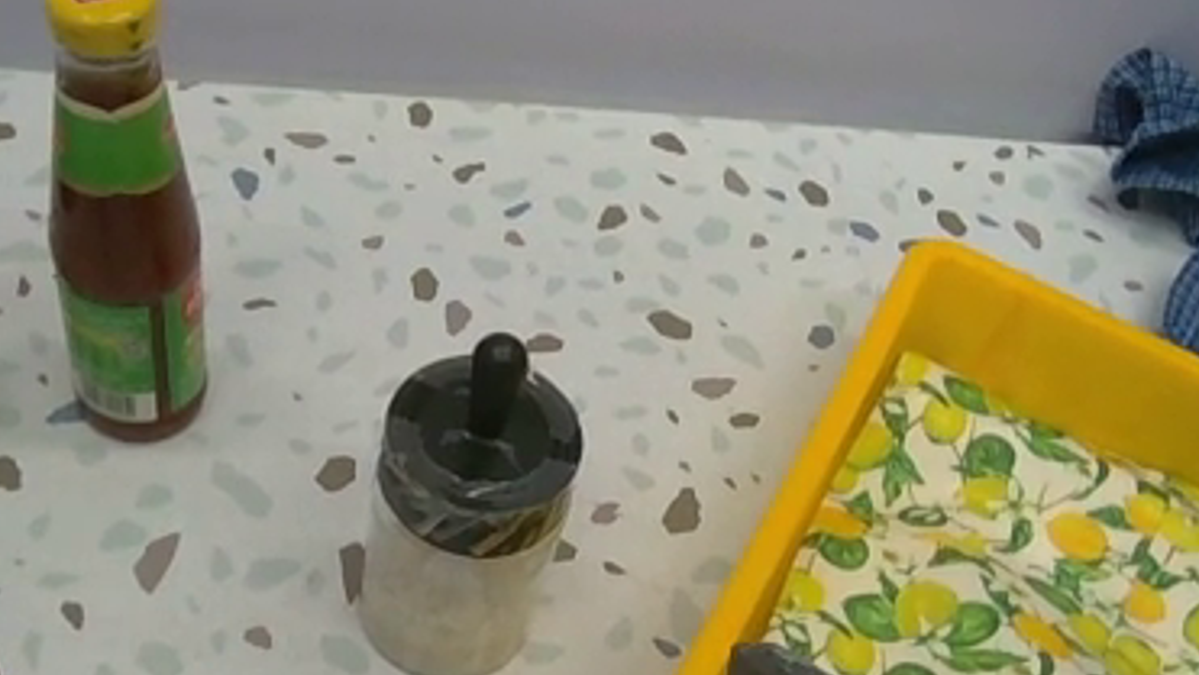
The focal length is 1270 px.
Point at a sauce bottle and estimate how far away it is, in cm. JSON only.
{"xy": [124, 221], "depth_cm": 41.3}
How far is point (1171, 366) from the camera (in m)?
0.506
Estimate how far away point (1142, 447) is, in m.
0.534
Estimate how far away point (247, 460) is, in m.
0.505
